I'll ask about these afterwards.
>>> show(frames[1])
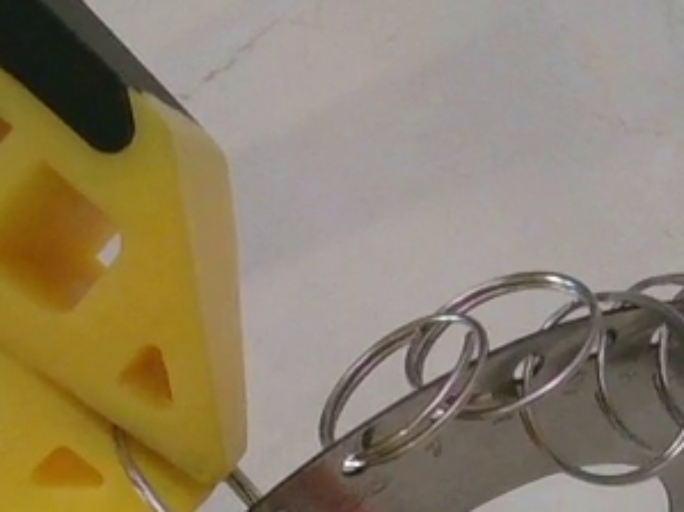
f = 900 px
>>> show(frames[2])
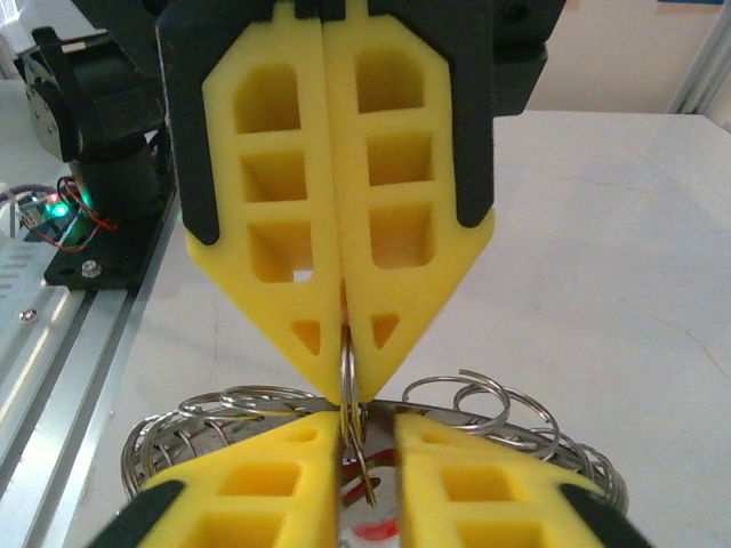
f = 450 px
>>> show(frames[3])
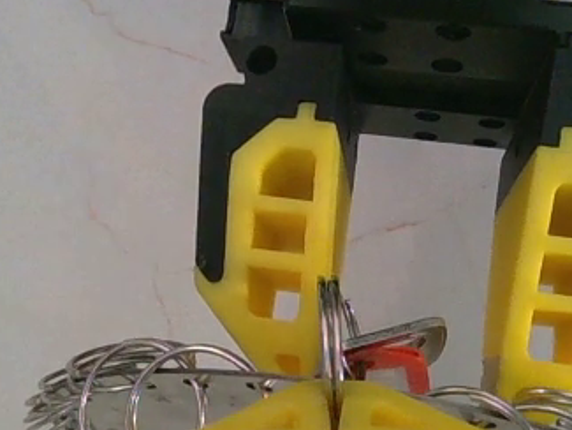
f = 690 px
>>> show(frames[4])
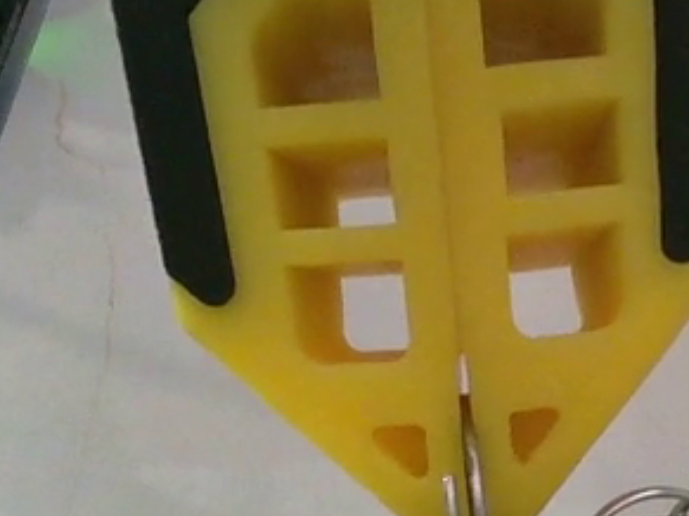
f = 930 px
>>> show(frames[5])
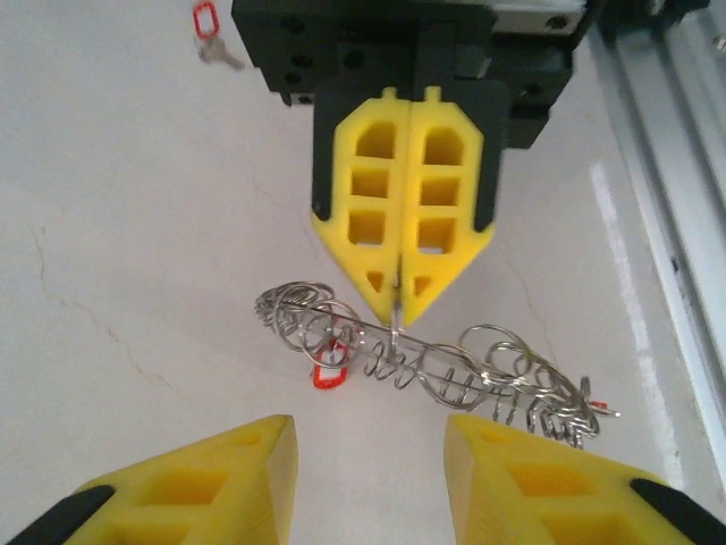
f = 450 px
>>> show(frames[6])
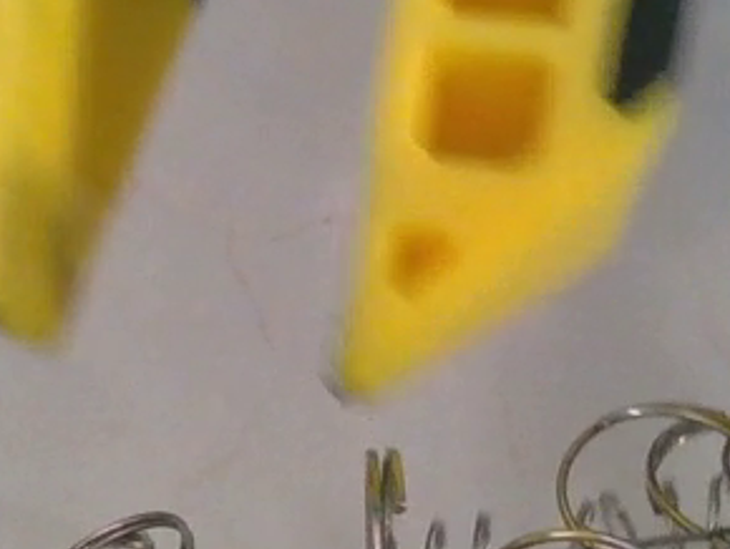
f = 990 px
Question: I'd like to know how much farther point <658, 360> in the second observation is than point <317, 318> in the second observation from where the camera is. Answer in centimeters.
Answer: 24.5 cm

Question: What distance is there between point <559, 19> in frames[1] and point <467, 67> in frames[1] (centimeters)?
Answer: 3.9 cm

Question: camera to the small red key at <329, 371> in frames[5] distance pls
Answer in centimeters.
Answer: 30.1 cm

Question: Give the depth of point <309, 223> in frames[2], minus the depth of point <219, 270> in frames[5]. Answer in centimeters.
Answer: -27.0 cm

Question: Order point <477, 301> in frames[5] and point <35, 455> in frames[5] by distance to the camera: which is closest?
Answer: point <477, 301> in frames[5]

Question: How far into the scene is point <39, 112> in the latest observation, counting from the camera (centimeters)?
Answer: 9.8 cm

